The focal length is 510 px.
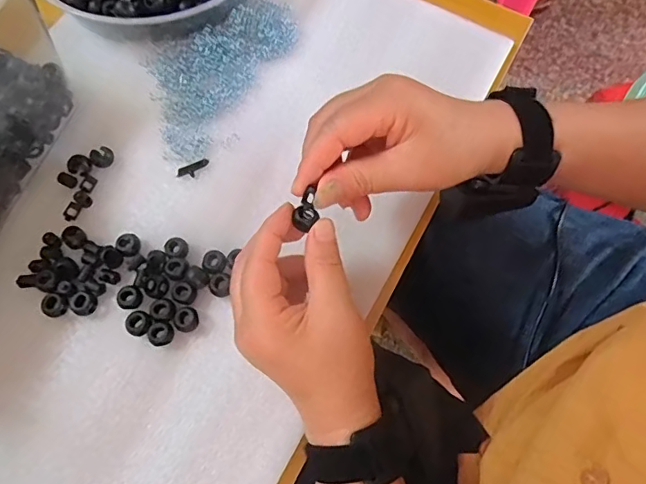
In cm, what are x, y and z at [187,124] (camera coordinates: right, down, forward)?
(-11.3, -9.8, 42.1)

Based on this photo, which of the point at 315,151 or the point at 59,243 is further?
the point at 59,243

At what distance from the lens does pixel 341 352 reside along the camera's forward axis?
0.30 m

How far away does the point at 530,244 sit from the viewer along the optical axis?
438 millimetres

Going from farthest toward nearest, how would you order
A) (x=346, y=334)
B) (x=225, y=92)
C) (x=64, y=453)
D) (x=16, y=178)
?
(x=225, y=92), (x=16, y=178), (x=64, y=453), (x=346, y=334)

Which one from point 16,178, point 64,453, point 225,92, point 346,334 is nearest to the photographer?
point 346,334

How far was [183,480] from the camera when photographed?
0.33 m

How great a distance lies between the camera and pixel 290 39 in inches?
17.65

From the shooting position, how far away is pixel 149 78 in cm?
43.6

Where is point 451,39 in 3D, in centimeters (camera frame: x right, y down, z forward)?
(11.6, -18.2, 45.6)

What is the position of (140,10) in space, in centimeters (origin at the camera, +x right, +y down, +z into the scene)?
(-15.0, -19.1, 41.7)

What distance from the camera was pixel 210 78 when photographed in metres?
0.43

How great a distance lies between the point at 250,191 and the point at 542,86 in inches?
31.89

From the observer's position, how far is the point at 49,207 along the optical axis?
39.3 cm

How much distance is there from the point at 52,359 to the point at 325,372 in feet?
0.67

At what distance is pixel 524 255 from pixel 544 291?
0.112 ft

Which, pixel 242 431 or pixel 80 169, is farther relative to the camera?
pixel 80 169

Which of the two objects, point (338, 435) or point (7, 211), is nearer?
point (338, 435)

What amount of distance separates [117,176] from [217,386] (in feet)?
0.61

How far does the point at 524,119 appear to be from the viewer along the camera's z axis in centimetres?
32.6

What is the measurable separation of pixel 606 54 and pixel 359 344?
99.4 cm

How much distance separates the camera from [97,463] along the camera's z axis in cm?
33.3

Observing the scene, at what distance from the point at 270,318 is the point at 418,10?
327 millimetres
